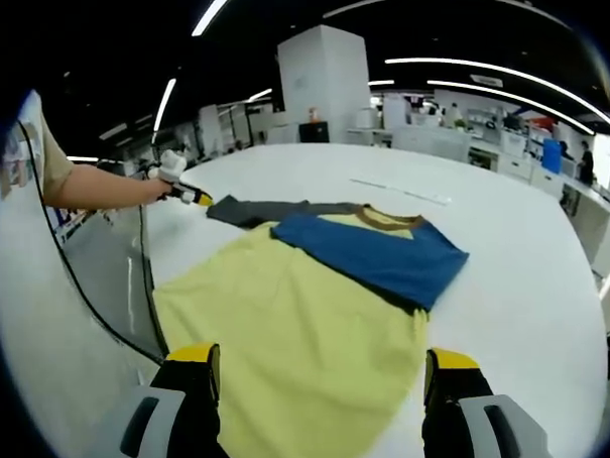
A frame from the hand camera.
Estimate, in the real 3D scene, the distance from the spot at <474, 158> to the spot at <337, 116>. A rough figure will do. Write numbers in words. Two hundred fifty-four centimetres.
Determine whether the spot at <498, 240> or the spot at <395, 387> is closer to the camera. The spot at <395, 387>.
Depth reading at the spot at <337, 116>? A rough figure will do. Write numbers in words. Two hundred sixty-eight centimetres.
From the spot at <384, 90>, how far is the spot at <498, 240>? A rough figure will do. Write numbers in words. Six hundred thirty-two centimetres.
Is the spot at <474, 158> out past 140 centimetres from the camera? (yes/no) Yes.
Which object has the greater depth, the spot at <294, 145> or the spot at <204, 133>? The spot at <204, 133>.
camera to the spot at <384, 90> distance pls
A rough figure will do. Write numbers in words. Four hundred eighty-two centimetres.
